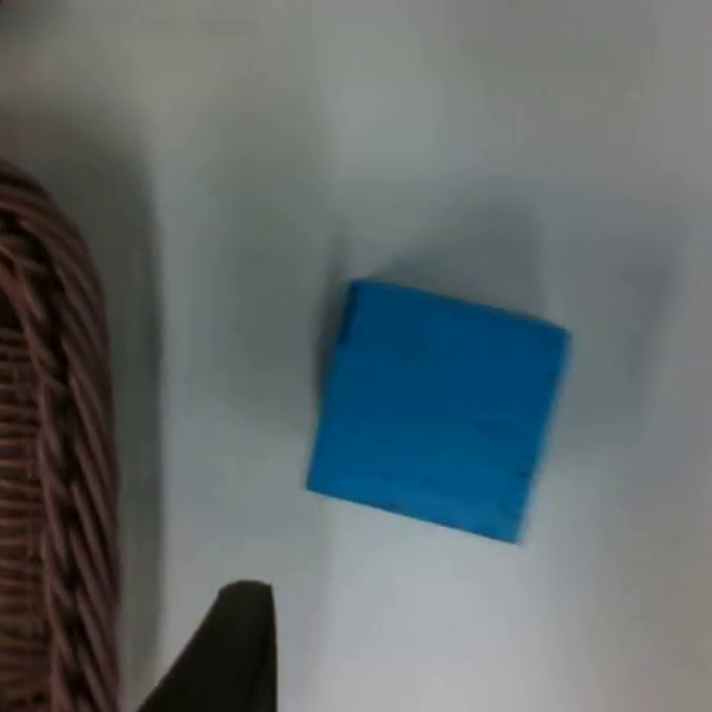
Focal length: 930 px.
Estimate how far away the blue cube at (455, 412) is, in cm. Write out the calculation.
Actual size ≈ 5.1 cm
Opposite edges: (324, 378), (544, 436)
Apparent size = √((544 − 324)² + (436 − 378)²) = 228 px
Distance from the camera = focal length × actual size / apparent size = 930 × 5.1 / 228 = 20.8 cm
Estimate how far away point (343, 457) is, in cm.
21.2
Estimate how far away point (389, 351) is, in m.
0.209
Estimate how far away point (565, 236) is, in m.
0.249
